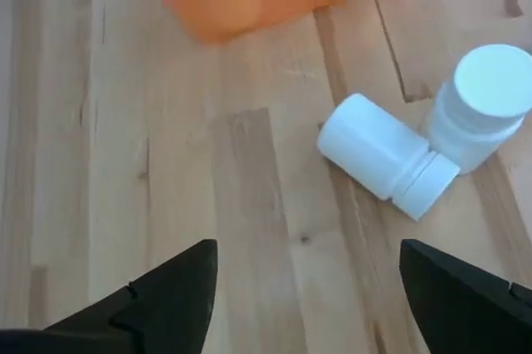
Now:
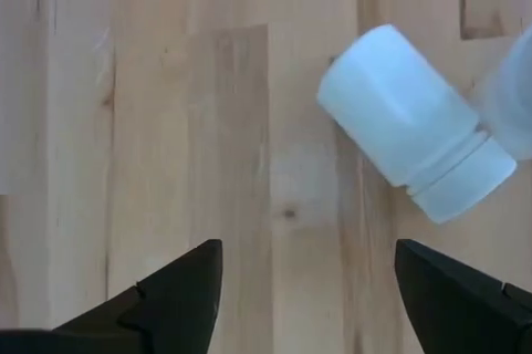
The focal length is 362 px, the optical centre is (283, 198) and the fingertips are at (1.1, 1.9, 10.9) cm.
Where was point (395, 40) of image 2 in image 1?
[365, 100]
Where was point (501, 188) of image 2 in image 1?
[454, 185]
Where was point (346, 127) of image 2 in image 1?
[340, 162]
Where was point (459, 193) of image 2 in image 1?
[426, 192]
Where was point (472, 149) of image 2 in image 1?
[429, 162]
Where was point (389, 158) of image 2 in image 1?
[375, 178]
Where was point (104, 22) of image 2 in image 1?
[138, 120]
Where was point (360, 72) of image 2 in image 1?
[346, 121]
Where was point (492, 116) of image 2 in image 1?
[437, 140]
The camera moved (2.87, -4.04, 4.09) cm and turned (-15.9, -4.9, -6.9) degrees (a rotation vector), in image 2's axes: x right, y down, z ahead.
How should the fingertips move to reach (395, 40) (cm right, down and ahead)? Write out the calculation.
In image 1: (365, 100)
Lens distortion: small
Corrected for the turn = (365, 100) rotated by (15.9, 4.9, 6.9) degrees = (431, -9)
Shift in y = -9 - 40 = -49 px
Pixels from centre = -9 - 198 = -207 px
Depth = (focal length × move down - pixels from centre × move ahead) / shift = (362 × (-4.04) - (-207) × 4.09) / (-49) = (-1462.48 - (-846.63)) / (-49) = -615.85 / (-49) = 12.6 cm
Right of the camera = (x - centre x) × depth / focal length = (395 - 283) × 12.6 / 362 = 3.9 cm
Down from the camera = (y - centre y) × depth / focal length = (40 - 198) × 12.6 / 362 = -5.5 cm
From the fingertips = (right, down, depth) - fingertips = (3.9, -5.5, 12.6) - (1.1, 1.9, 10.9) = (2.8, -7.4, 1.7) cm
If I closed now, would that point be between the fingertips? no
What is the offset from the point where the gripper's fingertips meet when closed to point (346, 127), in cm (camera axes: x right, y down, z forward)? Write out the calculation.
In image 1: (340, 162)
Lens distortion: small
Corrected for the turn = (340, 162) rotated by (15.9, 4.9, 6.9) degrees = (388, 63)
Shift in y = 63 - 127 = -64 px
Pixels from centre = 63 - 198 = -135 px
Depth = (focal length × move down - pixels from centre × move ahead) / shift = (362 × (-4.04) - (-135) × 4.09) / (-64) = (-1462.48 - (-552.15)) / (-64) = -910.33 / (-64) = 14.2 cm
Right of the camera = (x - centre x) × depth / focal length = (346 - 283) × 14.2 / 362 = 2.5 cm
Down from the camera = (y - centre y) × depth / focal length = (127 - 198) × 14.2 / 362 = -2.8 cm
From the fingertips = (right, down, depth) - fingertips = (2.5, -2.8, 14.2) - (1.1, 1.9, 10.9) = (1.4, -4.7, 3.3) cm
If I closed now, would that point be between the fingertips? no
